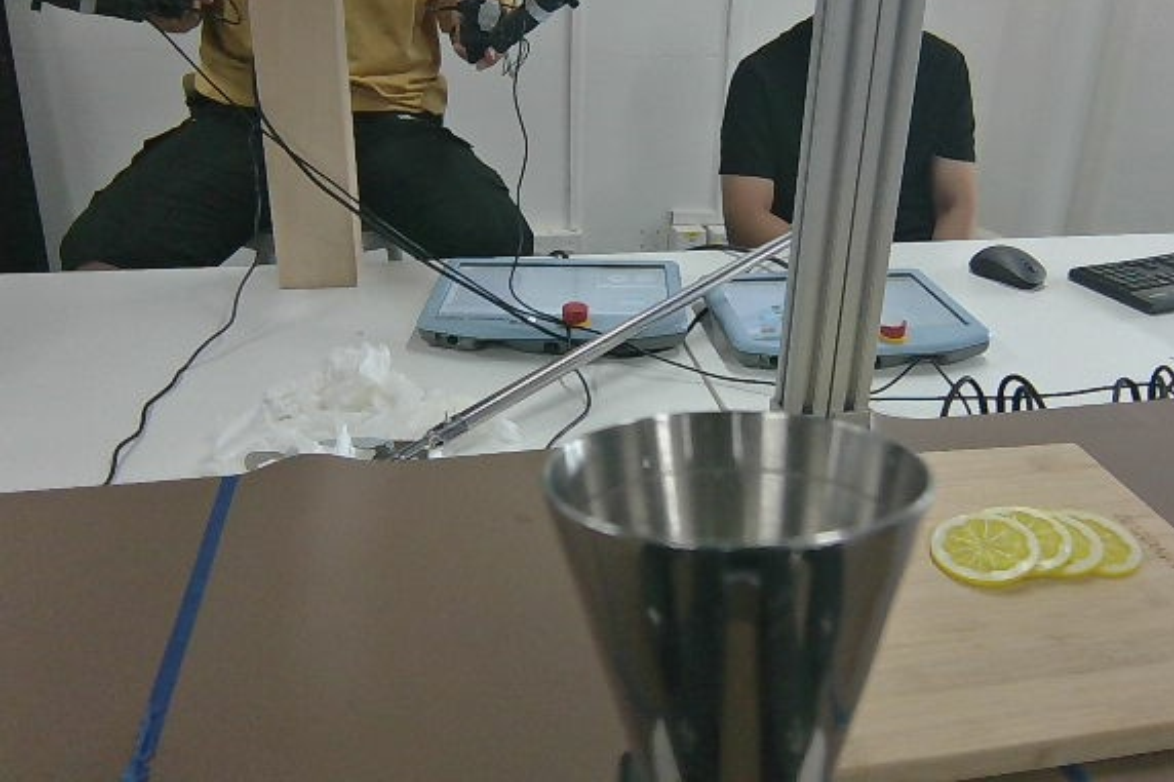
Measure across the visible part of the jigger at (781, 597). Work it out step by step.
Actual span ~ 7.9 cm
Opposite edges: (583, 597), (891, 597)
Span in the image = 891 - 583 = 308 px
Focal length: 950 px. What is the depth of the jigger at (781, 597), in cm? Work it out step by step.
Depth = focal length * actual span / span in the image = 950 * 7.9 / 308 = 24.4 cm
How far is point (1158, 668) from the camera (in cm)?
46.3
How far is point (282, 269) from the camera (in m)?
1.176
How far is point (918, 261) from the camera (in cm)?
138.9
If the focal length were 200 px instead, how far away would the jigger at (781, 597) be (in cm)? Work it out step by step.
Depth = focal length * actual span / span in the image = 200 * 7.9 / 308 = 5.1 cm
